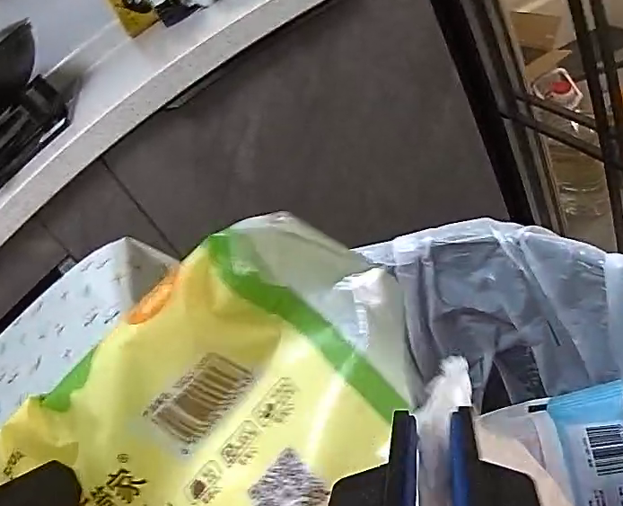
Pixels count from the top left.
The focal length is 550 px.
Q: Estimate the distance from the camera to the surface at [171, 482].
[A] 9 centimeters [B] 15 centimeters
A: B
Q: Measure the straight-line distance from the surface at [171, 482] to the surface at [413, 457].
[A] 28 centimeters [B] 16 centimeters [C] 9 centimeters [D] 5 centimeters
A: C
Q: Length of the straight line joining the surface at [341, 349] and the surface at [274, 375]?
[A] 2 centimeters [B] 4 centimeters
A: A
